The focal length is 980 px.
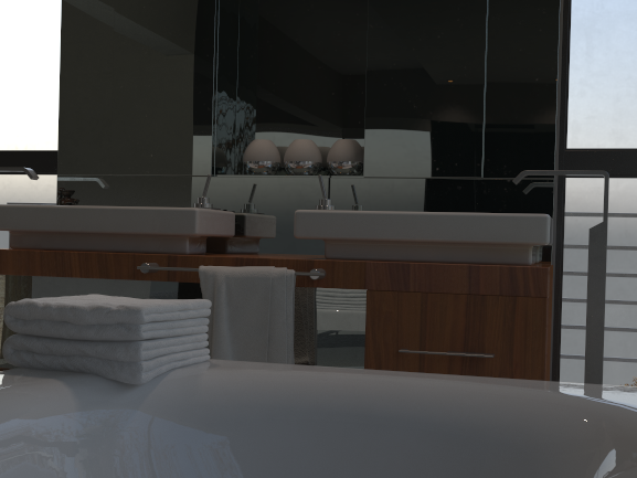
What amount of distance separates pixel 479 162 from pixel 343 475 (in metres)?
1.65

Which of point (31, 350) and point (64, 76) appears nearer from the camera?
point (31, 350)

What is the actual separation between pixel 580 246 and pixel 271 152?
5.87 metres

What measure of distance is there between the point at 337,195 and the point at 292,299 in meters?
0.64

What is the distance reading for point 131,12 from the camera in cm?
353

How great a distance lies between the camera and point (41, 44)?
6.20 m

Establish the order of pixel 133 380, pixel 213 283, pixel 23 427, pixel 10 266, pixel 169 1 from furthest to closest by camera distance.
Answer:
pixel 169 1
pixel 10 266
pixel 213 283
pixel 133 380
pixel 23 427

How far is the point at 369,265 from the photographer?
2837 mm

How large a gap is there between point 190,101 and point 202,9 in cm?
32

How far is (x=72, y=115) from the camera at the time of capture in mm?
3609

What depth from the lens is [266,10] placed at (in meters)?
3.65

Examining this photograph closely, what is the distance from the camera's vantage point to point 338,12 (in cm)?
357

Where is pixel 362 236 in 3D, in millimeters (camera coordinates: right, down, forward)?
(130, -6, 2903)

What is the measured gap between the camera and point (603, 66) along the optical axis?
5.51 m

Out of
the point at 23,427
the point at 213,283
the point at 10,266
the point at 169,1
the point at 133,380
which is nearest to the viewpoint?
the point at 23,427

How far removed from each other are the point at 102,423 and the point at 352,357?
130cm

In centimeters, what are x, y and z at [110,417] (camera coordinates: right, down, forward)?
(-37, 31, 171)

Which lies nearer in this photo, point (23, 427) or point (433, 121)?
point (23, 427)

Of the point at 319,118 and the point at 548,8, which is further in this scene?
the point at 319,118

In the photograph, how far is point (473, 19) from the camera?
127 inches

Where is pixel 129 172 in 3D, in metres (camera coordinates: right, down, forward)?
(-0.68, -0.24, 3.53)

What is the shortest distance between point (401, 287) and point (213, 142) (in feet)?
3.31

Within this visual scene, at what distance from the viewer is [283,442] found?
1.80 metres
